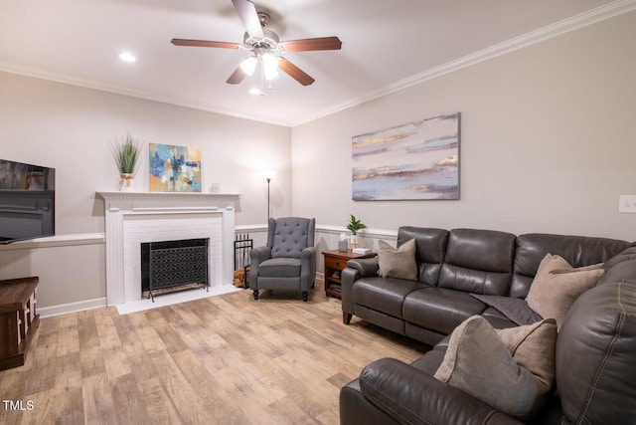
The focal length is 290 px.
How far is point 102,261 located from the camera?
353cm

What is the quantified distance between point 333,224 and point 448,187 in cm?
190

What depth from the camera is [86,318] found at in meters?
3.17

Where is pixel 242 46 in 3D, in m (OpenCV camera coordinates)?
(-0.59, -1.31, 2.28)

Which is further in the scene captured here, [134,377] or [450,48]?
[450,48]

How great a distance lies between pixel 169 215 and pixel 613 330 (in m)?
4.29

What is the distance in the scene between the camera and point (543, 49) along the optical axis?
8.27 feet

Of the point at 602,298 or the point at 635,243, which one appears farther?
the point at 635,243

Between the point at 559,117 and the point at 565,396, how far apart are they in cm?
252

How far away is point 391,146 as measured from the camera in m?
3.64

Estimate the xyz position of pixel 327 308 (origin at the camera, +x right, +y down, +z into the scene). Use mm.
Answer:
(115, 1157, 3510)

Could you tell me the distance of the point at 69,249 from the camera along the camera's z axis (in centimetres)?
333

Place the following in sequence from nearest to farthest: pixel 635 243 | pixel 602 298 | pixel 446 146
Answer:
pixel 602 298
pixel 635 243
pixel 446 146

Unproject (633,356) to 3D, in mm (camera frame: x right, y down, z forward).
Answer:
(729, 333, 668)

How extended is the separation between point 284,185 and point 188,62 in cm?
260

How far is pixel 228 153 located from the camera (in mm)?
4559

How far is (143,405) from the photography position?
1.85 m

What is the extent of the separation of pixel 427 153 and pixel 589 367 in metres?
2.81

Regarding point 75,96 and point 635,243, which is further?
point 75,96

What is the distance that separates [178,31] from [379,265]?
2.81m

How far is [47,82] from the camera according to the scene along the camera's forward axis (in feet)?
10.6

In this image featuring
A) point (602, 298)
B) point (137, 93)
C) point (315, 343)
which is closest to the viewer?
point (602, 298)

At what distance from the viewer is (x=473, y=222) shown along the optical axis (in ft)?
9.86
